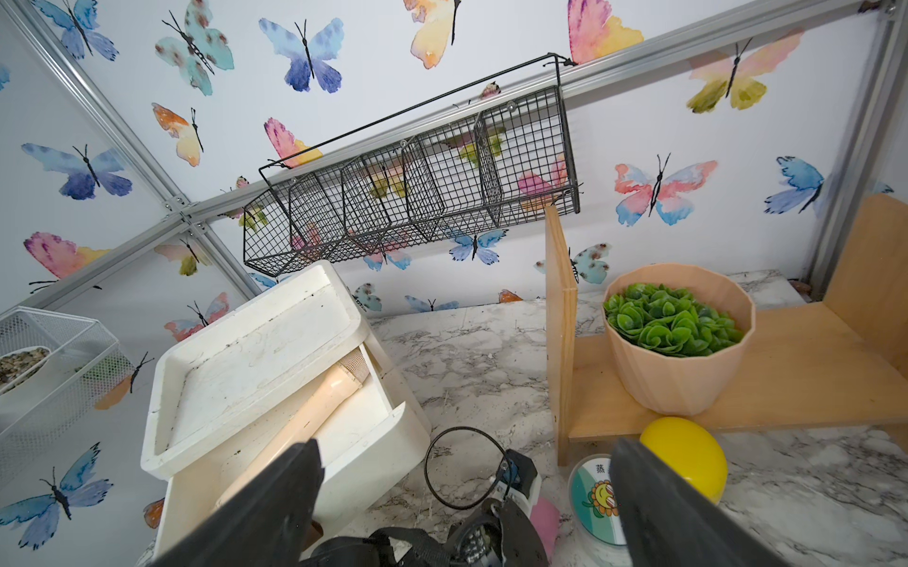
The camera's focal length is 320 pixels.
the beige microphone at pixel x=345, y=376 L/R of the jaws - left
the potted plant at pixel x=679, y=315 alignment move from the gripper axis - right 219 mm, down 81 mm
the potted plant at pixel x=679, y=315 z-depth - 314 mm
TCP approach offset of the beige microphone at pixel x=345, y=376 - 255 mm
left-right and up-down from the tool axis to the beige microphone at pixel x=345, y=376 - left 147 mm, down 201 mm
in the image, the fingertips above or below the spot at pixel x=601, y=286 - below
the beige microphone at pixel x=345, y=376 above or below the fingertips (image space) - above
